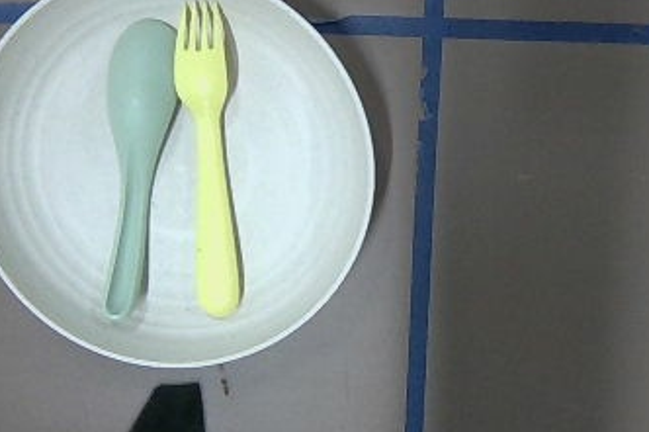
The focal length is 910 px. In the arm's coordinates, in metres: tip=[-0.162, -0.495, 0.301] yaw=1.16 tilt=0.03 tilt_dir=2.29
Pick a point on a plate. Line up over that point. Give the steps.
Plate: at (300, 145)
Spot straight below the gripper: (440, 148)
Offset right in the image ≈ -0.072 m
Offset up in the image ≈ 0.002 m
Image right, in the arm's axes = (cos(yaw), sin(yaw)) = (cos(1.16), sin(1.16)) = (0.399, 0.917)
Image up, in the arm's axes = (-sin(yaw), cos(yaw)) = (-0.917, 0.399)
Move = offset right × image right + offset up × image up = -0.072 × (0.399, 0.917) + 0.002 × (-0.917, 0.399) = (-0.031, -0.065) m
Target = tip + move = (-0.162, -0.495) + (-0.031, -0.065) = (-0.193, -0.560) m
Distance to move = √((-0.031)² + (-0.065)²) = 0.072 m
Lined up before moving (within 0.02 m)? 0.072 ≥ 0.02, so no
